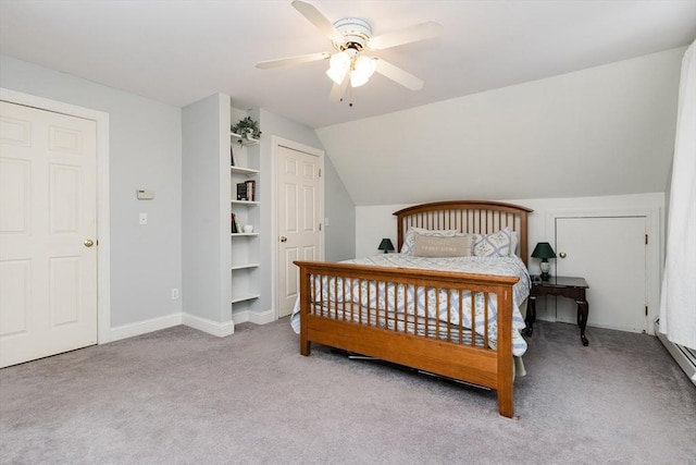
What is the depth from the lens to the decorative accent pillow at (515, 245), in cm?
384.4
